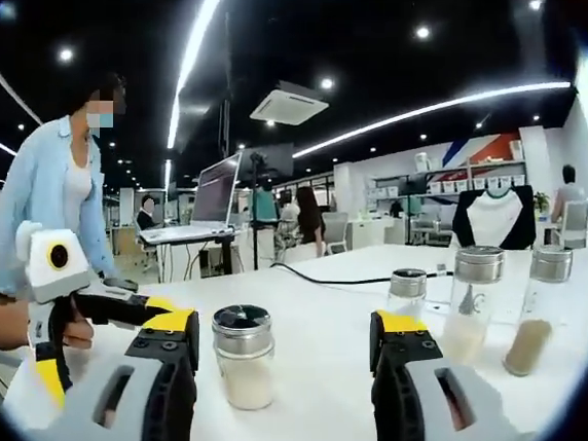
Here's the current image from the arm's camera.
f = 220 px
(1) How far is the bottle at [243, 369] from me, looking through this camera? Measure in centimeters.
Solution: 12.2 centimeters
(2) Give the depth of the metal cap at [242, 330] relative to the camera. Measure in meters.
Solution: 0.126 meters
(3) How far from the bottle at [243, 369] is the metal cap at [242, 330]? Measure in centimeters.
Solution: 3.2 centimeters
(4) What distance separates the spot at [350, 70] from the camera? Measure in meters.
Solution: 2.456 meters
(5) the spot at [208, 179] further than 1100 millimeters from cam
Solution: No
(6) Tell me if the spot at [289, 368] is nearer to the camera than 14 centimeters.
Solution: No
